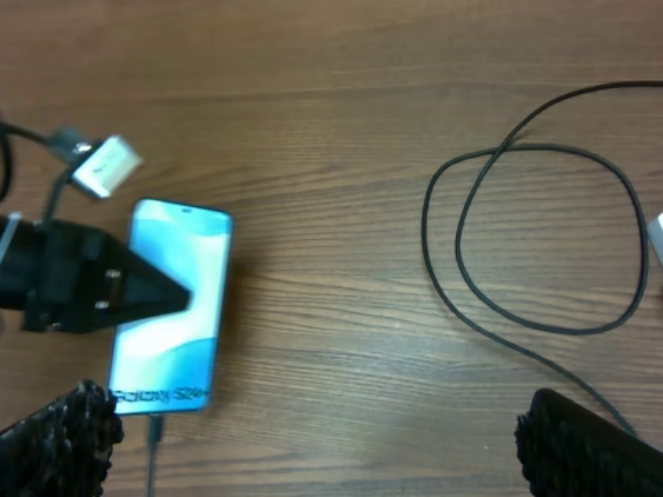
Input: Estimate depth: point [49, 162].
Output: Approx. 54.3 cm.
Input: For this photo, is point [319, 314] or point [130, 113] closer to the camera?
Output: Point [319, 314].
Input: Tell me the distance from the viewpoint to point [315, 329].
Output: Approx. 43.0 cm.
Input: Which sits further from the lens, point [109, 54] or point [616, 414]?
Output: Point [109, 54].
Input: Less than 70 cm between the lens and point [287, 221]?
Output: Yes.
